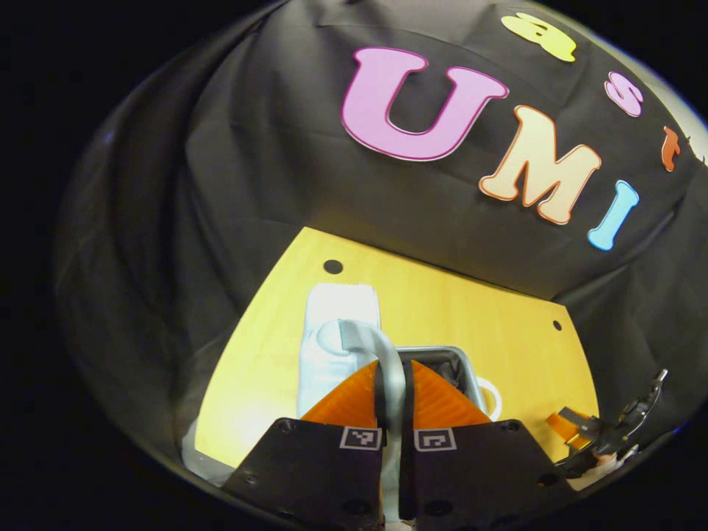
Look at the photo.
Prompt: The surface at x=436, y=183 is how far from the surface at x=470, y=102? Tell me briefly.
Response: They're about 9.2 inches apart.

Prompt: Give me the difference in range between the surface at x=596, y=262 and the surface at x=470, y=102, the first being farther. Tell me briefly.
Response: It's 6.6 inches farther away.

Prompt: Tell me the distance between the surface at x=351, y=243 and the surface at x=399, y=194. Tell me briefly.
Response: Around 9.3 inches, point to point.

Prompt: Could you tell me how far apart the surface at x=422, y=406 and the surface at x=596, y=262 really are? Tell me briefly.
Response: 35.4 inches

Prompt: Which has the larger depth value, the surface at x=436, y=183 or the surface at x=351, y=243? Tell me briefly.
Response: I think the surface at x=351, y=243.

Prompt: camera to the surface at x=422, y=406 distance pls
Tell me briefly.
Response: Approximately 3.4 inches.

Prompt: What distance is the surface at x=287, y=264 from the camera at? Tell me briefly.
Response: Looks like 23.5 inches.

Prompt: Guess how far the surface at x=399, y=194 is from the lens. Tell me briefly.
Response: The depth is 21.5 inches.

